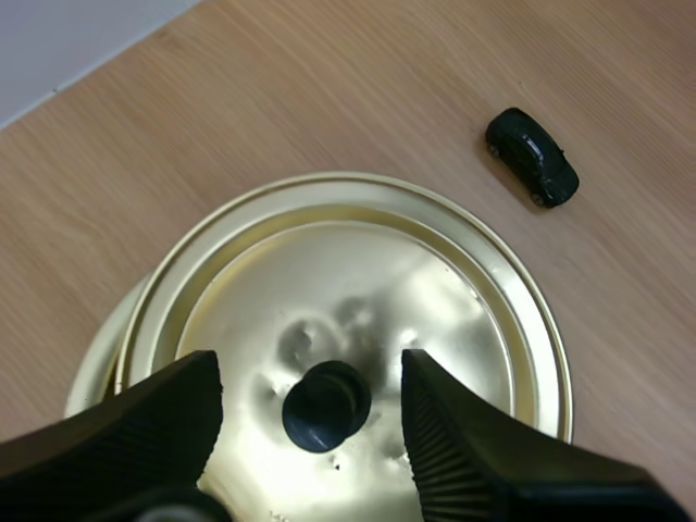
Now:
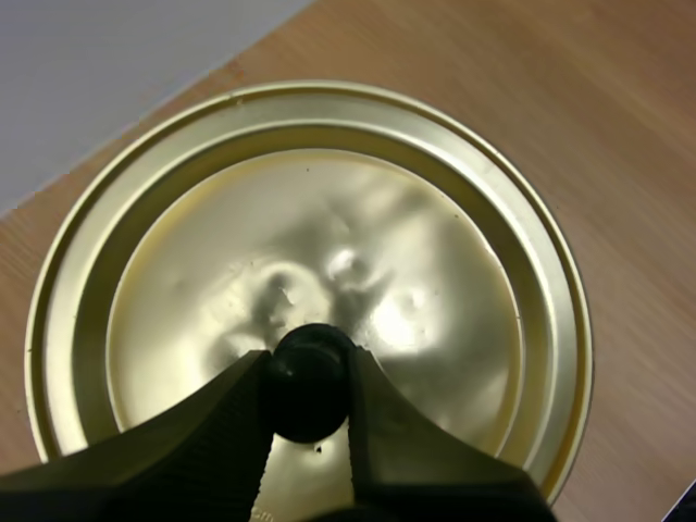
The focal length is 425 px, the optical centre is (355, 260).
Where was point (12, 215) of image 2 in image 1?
out of view
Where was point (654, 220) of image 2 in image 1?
[666, 233]
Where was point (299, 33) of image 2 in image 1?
out of view
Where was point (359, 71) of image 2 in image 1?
[325, 47]
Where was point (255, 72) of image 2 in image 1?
[193, 44]
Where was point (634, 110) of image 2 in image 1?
[644, 104]
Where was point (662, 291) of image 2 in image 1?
[676, 317]
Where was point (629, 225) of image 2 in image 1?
[639, 240]
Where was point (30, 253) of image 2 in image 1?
out of view
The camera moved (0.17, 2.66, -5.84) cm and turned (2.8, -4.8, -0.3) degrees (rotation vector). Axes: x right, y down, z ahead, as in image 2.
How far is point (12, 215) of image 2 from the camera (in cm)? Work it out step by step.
Same point in image 1: out of view, so can't triangulate
Depth by eye ≈ 31.0 cm
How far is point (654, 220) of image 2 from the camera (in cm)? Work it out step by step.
Same point in image 1: (666, 233)
Lens distortion: small
Corrected for the turn = (666, 233) rotated by (-2.8, 4.8, 0.3) degrees = (724, 255)
Shift in x = 724 - 654 = 70 px
Pixels from centre = 724 - 355 = 369 px
Depth = (focal length × move right - pixels from centre × move ahead) / shift = (425 × 0.17 - 369 × (-5.84)) / 70 = (72.25 - (-2154.96)) / 70 = 2227.21 / 70 = 31.8 cm
